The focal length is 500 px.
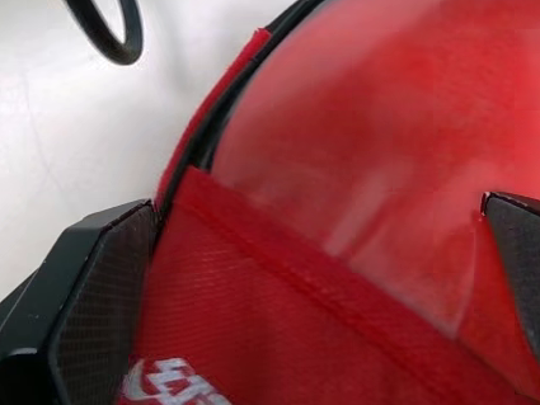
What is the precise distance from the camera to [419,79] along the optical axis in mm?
119

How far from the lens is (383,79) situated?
0.120m

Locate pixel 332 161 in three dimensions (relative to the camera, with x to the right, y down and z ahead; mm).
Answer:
(14, -9, 114)

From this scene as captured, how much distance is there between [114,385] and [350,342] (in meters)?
0.045

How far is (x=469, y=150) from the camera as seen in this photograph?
4.32 inches

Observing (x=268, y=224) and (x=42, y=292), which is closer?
(x=42, y=292)

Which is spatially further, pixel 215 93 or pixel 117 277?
pixel 215 93

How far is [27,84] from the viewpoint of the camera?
6.40 inches

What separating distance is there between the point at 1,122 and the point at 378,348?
0.133 metres

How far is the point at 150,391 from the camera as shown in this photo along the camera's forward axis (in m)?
0.099

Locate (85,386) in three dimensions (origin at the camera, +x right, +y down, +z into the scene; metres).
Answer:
(-0.025, 0.025, 0.068)

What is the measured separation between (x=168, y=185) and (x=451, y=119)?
6.6 cm

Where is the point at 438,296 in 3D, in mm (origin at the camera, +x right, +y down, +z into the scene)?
(32, 18, 97)

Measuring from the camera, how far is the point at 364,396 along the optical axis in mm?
94

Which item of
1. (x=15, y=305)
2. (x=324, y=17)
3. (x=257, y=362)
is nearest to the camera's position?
(x=15, y=305)

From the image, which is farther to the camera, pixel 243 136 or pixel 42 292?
pixel 243 136

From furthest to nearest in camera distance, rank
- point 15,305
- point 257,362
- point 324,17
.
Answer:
point 324,17 > point 257,362 > point 15,305

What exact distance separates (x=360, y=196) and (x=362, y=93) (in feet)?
0.089

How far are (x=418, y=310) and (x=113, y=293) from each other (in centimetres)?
5.6

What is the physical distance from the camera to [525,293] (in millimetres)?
85

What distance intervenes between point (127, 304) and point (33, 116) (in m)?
0.099

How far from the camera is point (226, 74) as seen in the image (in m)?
0.127

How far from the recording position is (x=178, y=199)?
4.32 inches
